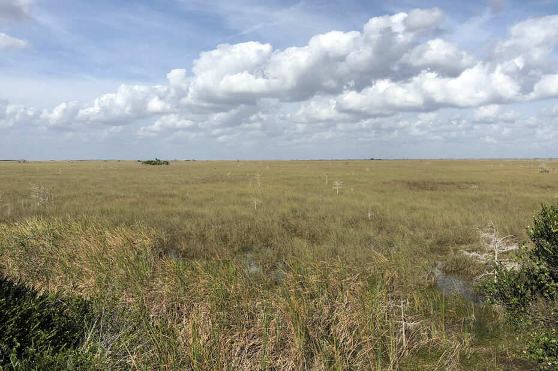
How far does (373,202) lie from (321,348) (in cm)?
1338

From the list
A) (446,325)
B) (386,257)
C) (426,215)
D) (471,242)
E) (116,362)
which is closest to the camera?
(116,362)

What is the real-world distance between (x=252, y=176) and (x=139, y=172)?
18985mm

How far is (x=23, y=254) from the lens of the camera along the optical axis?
7414mm

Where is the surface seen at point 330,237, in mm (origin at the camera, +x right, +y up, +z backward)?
(1950, -1972, -10086)

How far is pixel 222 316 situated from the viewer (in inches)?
171

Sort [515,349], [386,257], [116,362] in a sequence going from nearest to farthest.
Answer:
[116,362] < [515,349] < [386,257]

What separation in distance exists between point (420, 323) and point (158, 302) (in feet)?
15.8

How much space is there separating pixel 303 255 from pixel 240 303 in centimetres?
328

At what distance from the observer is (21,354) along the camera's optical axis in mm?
2734

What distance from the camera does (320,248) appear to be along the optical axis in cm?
887

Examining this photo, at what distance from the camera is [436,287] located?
6797 mm

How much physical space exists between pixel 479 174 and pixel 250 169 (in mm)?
35621

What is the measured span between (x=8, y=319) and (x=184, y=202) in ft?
47.8

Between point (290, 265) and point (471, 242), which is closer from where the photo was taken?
point (290, 265)

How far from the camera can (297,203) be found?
16078 mm

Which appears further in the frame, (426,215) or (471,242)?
(426,215)

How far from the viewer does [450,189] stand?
22.0 meters

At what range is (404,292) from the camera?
5.77 m

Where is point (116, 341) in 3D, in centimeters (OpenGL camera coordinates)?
(-206, -197, -335)

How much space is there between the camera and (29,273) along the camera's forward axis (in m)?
6.74

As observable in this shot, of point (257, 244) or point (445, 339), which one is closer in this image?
point (445, 339)

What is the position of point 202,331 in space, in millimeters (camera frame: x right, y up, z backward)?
(-1132, -2161, -3926)
